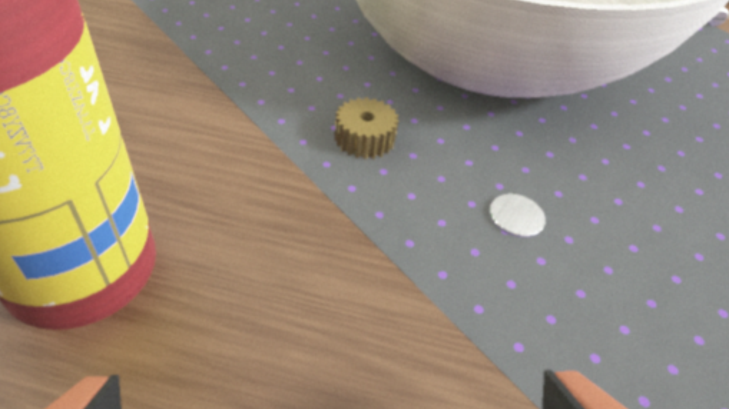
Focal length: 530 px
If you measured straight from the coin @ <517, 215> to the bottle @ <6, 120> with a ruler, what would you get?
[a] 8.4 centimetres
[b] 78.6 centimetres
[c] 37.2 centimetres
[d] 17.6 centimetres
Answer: [d]
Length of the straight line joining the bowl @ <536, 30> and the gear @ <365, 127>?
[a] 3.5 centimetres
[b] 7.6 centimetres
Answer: [b]
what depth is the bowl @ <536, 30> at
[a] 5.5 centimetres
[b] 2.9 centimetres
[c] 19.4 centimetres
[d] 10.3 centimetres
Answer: [c]
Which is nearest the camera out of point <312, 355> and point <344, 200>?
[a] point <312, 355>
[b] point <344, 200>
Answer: [a]
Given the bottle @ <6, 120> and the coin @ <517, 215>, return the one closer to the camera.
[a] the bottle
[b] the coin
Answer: [a]
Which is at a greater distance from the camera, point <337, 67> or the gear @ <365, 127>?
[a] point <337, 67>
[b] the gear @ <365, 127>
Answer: [a]
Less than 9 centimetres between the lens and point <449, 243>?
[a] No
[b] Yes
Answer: [a]
